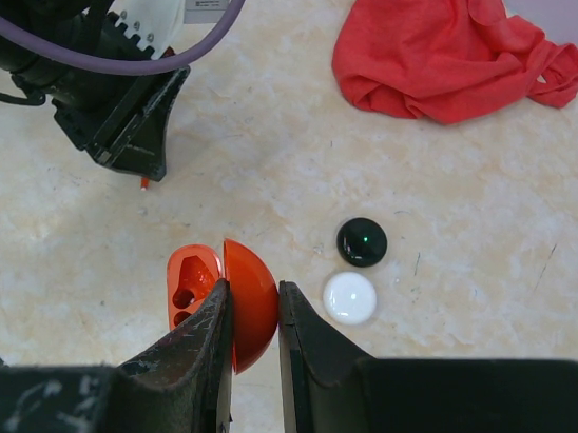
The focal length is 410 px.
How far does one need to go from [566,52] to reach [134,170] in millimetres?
542

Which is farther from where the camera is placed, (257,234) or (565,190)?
(565,190)

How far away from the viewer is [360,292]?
37.5 cm

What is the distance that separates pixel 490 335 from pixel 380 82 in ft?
0.908

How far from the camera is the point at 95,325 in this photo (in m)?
0.341

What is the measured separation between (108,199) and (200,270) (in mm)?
268

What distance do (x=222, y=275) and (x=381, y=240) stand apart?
0.270 m

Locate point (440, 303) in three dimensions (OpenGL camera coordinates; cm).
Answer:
(14.8, -8.6, -40.7)

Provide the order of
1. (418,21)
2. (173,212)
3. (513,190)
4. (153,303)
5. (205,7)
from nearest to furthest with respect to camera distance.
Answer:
(205,7) → (153,303) → (173,212) → (418,21) → (513,190)

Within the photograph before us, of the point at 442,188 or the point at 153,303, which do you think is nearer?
the point at 153,303

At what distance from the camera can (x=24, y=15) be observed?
217 millimetres

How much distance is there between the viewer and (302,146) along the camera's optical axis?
1.435 ft

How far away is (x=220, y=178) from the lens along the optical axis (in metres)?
0.408

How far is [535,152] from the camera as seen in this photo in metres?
0.495

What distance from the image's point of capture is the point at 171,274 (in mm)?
153

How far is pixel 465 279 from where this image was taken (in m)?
0.421

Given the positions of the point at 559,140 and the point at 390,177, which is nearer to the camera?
the point at 390,177

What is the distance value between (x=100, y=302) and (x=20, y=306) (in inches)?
2.57

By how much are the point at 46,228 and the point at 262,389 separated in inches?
9.42

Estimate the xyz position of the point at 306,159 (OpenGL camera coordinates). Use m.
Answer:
(0.018, 0.059, -0.434)

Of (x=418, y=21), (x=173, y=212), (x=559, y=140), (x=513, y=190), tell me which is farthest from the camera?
(x=559, y=140)

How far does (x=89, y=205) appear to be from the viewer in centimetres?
37.4

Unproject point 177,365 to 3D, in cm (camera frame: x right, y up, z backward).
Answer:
(-2.1, -2.8, -7.5)
